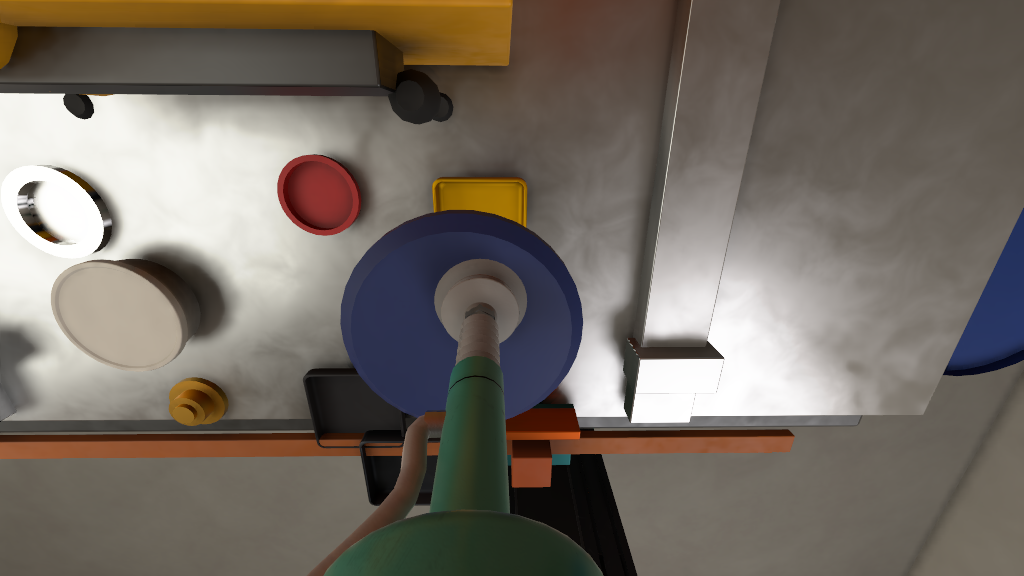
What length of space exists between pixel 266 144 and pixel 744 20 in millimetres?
476

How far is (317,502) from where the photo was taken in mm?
1712

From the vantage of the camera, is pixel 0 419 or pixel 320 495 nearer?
pixel 0 419

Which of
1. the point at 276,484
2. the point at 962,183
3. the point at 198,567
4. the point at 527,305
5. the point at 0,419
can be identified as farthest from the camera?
the point at 198,567

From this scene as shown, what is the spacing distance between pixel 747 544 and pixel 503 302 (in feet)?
7.726

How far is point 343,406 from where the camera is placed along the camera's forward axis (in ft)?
1.738

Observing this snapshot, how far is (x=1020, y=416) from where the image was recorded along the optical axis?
5.013ft

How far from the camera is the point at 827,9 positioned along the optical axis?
14.76 inches

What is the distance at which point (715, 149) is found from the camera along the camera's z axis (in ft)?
1.284

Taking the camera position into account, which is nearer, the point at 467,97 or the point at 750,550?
the point at 467,97

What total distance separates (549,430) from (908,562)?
8.710 ft

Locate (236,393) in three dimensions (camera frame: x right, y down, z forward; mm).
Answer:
(-367, 141, 524)

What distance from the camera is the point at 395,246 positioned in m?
0.178

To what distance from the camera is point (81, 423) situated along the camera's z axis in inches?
24.99

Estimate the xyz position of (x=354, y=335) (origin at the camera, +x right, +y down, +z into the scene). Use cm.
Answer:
(-7.8, 2.3, 19.4)

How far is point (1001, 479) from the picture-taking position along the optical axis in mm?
1587

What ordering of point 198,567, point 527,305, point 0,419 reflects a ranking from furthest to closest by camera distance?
point 198,567 > point 0,419 > point 527,305

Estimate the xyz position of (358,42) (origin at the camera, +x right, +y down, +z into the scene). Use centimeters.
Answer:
(-9.1, -14.5, 23.2)

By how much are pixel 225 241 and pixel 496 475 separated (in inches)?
19.36

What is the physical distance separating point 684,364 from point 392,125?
415 mm

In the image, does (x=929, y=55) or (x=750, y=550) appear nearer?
(x=929, y=55)

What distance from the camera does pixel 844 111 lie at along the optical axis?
16.08 inches

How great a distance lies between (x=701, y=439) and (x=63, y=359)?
84.3 cm
